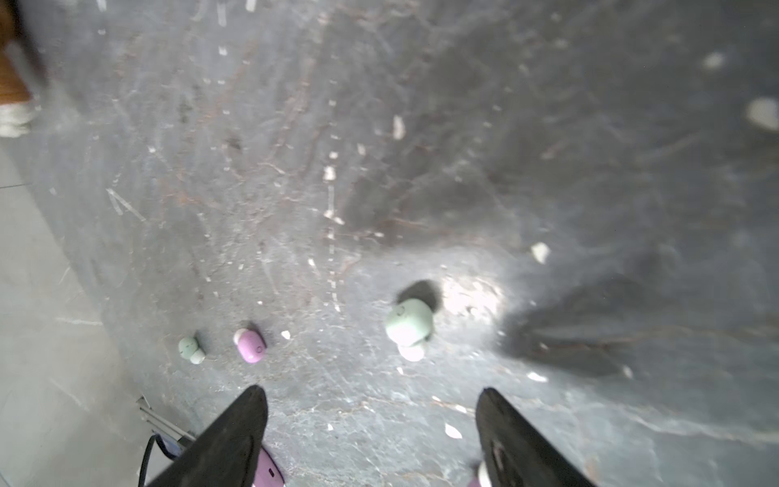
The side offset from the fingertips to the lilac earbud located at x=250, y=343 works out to 3.3 inches left.
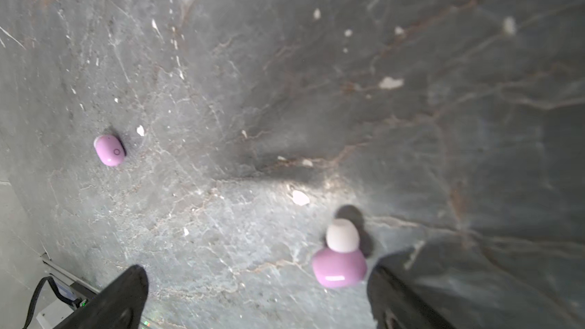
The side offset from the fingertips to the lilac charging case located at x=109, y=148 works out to 4.1 inches left.
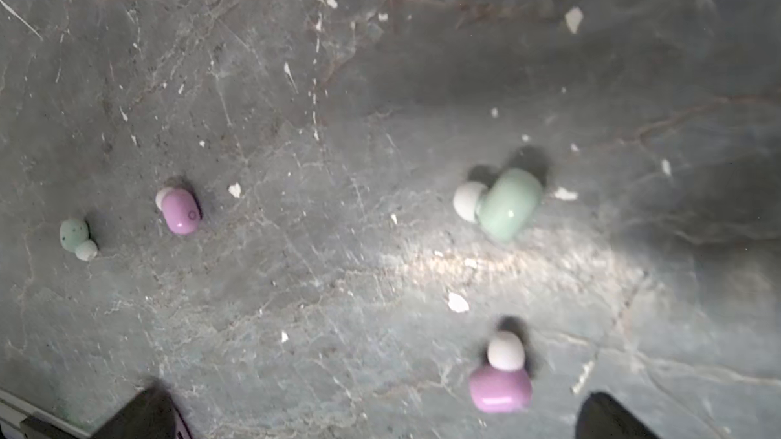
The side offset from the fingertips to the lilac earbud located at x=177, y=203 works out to 3.8 inches left.
